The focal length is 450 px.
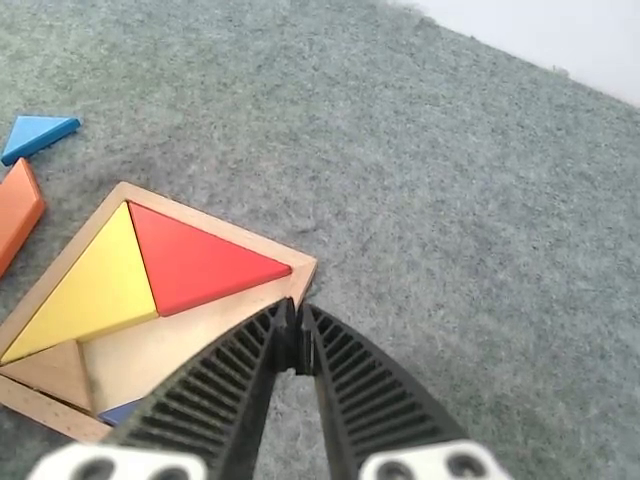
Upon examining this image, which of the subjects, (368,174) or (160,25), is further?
(160,25)

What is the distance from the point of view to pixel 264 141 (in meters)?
0.291

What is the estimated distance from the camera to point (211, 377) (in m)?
0.096

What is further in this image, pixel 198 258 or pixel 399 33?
pixel 399 33

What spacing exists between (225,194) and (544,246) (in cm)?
19.5

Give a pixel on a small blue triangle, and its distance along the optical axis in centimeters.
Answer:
(39, 135), 26.3 centimeters

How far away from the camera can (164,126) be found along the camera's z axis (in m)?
0.288

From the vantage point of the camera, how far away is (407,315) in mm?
242

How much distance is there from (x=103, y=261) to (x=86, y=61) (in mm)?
162

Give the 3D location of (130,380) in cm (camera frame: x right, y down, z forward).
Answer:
(-9.2, 6.4, 20.8)

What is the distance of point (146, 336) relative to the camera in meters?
0.219

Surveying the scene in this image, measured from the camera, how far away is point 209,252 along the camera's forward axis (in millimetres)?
238

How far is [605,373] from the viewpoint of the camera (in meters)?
0.238

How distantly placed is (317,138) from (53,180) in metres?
0.158

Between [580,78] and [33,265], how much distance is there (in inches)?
15.49

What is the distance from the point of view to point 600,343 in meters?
0.247

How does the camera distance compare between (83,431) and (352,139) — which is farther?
(352,139)

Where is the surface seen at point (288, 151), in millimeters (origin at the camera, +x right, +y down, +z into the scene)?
(-27, -57, 289)
